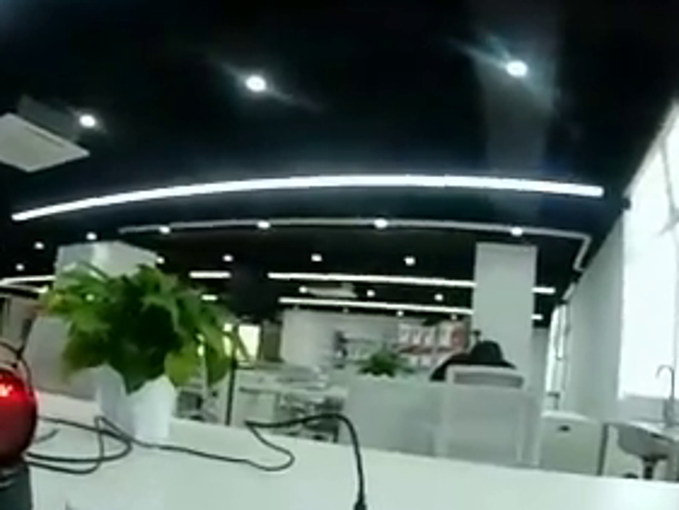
- the spot at x=513, y=438 depth from viewpoint (cm): 102
- the spot at x=30, y=131 distance from viewpoint (cm): 344
- estimated depth of the spot at x=332, y=223 (cm): 511
- depth to the spot at x=8, y=257 (cm): 518
- the spot at x=131, y=233 / the spot at x=513, y=438 distance (cm): 533
- the spot at x=216, y=259 observed depth (cm): 554
- the spot at x=131, y=233 distance to camera (cm): 553
